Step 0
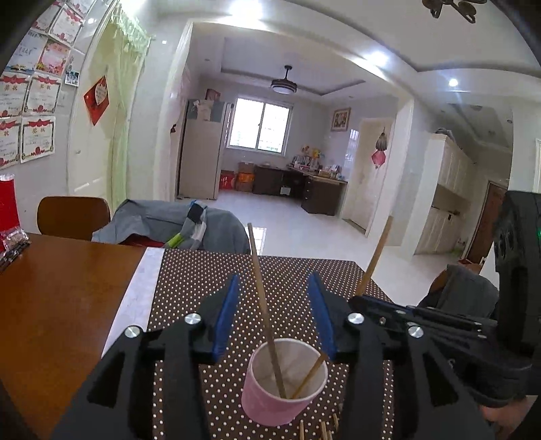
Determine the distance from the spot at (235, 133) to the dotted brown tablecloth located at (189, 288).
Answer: approx. 458.6 cm
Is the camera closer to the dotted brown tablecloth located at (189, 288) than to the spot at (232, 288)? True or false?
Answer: false
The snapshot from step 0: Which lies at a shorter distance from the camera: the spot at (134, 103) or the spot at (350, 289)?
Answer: the spot at (350, 289)
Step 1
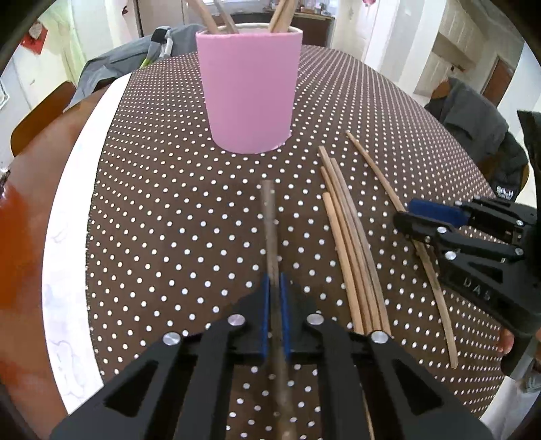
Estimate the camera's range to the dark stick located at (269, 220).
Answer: approx. 14.4 cm
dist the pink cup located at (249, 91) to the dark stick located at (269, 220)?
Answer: approx. 9.2 cm
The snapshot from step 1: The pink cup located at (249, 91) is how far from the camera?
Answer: approx. 12.1 cm
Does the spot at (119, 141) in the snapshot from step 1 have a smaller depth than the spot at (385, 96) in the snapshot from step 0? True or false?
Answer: true
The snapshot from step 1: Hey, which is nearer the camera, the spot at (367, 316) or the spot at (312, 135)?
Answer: the spot at (367, 316)
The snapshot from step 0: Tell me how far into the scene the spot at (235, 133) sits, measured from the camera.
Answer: approx. 435.4 cm
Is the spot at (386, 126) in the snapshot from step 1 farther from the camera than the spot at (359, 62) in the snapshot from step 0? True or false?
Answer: false
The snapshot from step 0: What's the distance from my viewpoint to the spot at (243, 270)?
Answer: approx. 50.3 cm
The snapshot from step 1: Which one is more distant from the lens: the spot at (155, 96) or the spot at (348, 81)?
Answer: the spot at (348, 81)
